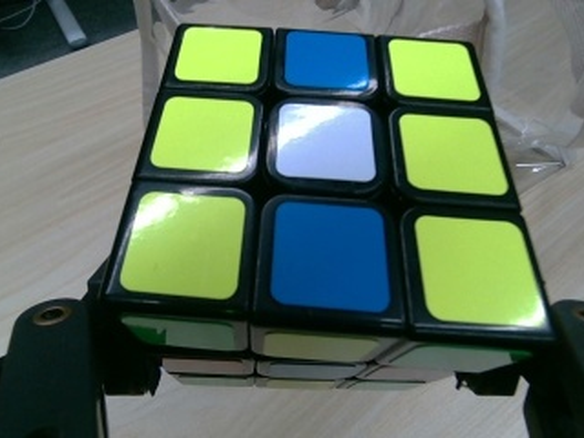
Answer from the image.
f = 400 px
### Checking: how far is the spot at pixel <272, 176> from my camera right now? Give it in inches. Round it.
I'd estimate 3 in.

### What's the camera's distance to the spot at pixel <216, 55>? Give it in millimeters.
89 mm from the camera.

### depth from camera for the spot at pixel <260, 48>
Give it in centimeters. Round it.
The depth is 9 cm.

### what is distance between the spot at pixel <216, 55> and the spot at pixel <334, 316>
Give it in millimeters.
The distance is about 63 mm.

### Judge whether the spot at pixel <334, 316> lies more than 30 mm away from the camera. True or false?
True

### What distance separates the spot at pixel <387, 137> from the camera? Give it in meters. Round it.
0.08 m or so.

